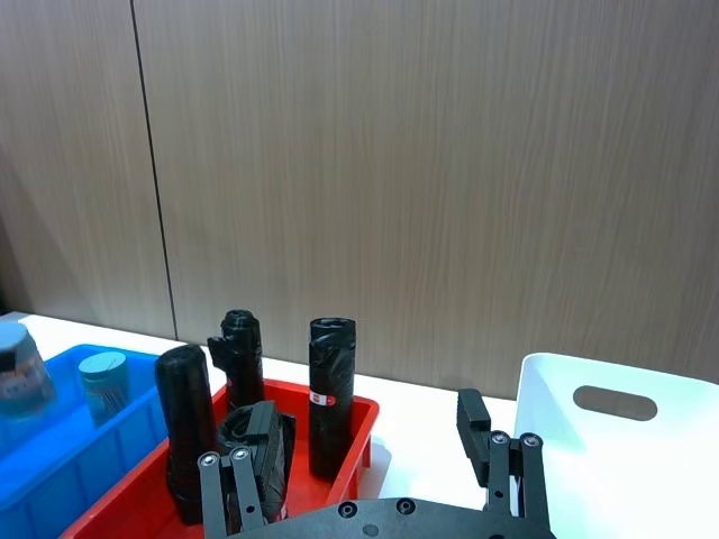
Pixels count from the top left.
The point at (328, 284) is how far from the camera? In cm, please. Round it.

about 63 cm

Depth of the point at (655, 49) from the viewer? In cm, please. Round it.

about 43 cm

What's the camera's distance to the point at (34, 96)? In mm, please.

about 677 mm

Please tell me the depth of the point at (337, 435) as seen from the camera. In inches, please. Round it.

about 17 in

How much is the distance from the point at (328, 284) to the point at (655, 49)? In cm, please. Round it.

about 46 cm

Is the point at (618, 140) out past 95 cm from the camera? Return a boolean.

false

